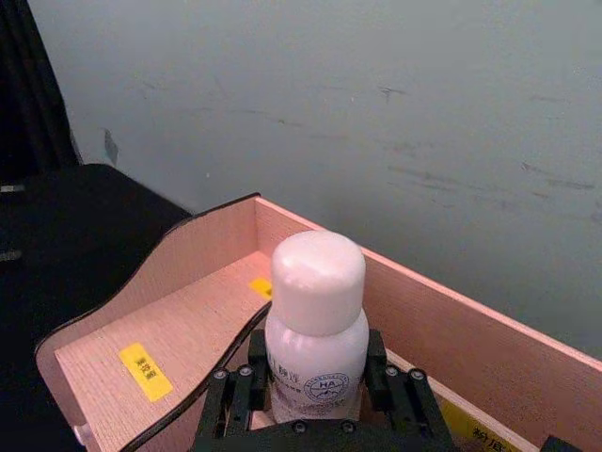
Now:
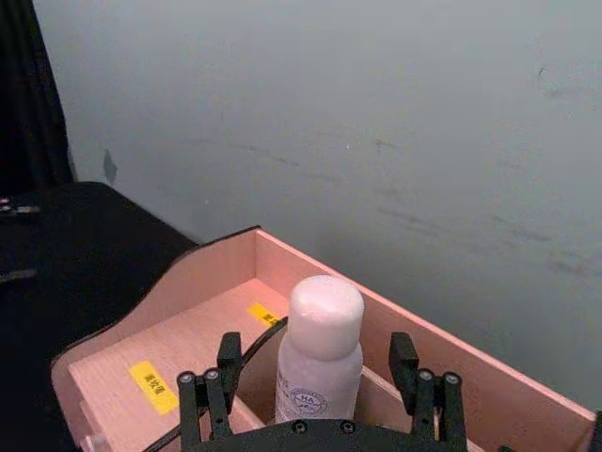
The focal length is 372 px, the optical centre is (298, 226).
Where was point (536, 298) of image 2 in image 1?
[577, 257]
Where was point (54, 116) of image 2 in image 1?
[52, 98]
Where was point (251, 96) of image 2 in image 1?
[245, 52]
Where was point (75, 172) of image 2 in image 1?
[80, 156]
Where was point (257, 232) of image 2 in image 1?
[256, 199]
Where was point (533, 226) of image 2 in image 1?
[574, 173]
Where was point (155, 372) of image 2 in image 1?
[147, 355]
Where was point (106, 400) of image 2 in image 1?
[93, 387]
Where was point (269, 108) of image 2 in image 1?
[264, 64]
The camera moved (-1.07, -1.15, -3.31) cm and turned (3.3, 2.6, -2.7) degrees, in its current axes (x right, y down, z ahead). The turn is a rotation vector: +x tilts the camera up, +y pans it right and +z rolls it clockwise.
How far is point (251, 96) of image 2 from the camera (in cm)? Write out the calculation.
Match in image 1: (245, 52)
Lens distortion: small
Corrected for the turn = (245, 52) rotated by (-3.3, -2.6, 2.7) degrees = (237, 74)
Shift in y = 74 − 96 = -22 px
Pixels from centre = 74 − 226 = -152 px
Depth = (focal length × move down − pixels from centre × move ahead) / shift = (372 × (-1.15) − (-152) × (-3.31)) / (-22) = (-427.8 − 503.12) / (-22) = -930.92 / (-22) = 42.3 cm
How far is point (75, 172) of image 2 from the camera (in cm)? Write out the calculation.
Match in image 1: (80, 156)
Lens distortion: small
Corrected for the turn = (80, 156) rotated by (-3.3, -2.6, 2.7) degrees = (62, 166)
Shift in x = 62 − 75 = -13 px
Pixels from centre = 62 − 298 = -236 px
Depth = (focal length × move right − pixels from centre × move ahead) / shift = (372 × (-1.07) − (-236) × (-3.31)) / (-13) = (-398.04 − 781.16) / (-13) = -1179.2 / (-13) = 90.7 cm
